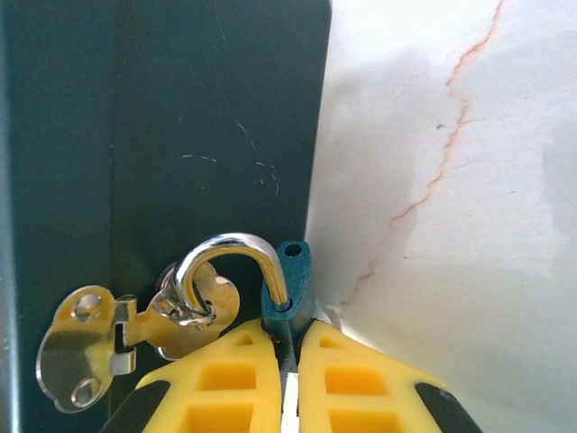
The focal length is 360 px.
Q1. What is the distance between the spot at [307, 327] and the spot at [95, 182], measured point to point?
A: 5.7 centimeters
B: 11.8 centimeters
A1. A: 5.7 centimeters

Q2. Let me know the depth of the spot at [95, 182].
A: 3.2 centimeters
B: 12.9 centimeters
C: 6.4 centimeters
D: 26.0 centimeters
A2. C: 6.4 centimeters

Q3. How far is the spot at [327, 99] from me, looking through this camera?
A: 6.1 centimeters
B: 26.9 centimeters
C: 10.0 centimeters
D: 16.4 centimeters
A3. C: 10.0 centimeters

